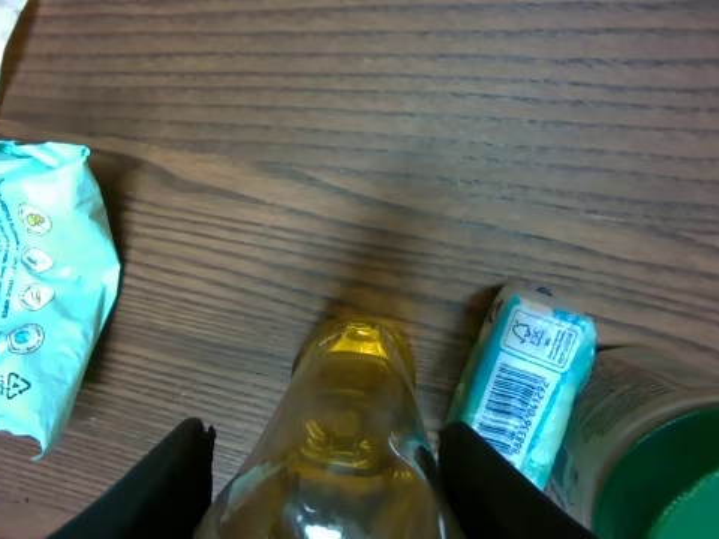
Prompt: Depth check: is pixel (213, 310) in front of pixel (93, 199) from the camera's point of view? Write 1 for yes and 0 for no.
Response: 0

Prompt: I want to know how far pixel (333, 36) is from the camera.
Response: Roughly 18.1 cm.

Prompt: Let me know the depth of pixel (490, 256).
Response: Roughly 18.2 cm.

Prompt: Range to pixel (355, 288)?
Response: Roughly 18.7 cm.

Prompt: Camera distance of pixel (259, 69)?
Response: Roughly 18.4 cm.

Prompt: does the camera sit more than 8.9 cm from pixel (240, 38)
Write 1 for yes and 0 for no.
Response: 1

